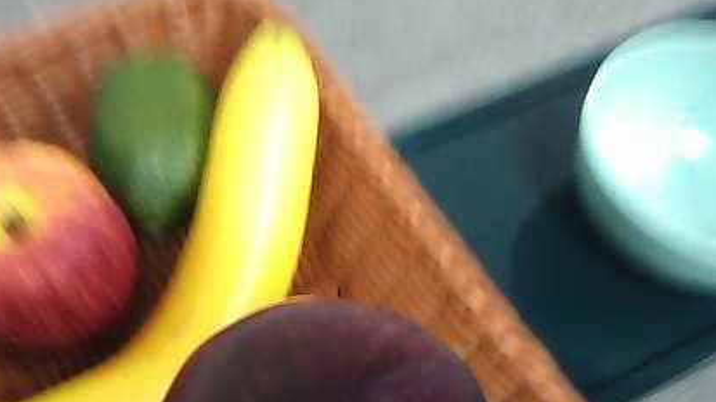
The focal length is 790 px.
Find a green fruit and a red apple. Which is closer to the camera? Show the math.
Green fruit: at (151, 139), depth ~ 30.1 cm
Red apple: at (28, 241), depth ~ 26.1 cm
Compare the depths: 26.1 < 30.1
Closer: red apple
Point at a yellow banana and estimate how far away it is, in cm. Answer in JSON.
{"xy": [200, 271], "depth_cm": 28.3}
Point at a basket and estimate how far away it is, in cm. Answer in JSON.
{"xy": [482, 347], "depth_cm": 26.9}
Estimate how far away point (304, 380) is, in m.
0.109
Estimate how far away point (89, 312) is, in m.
0.272
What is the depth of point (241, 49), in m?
0.345
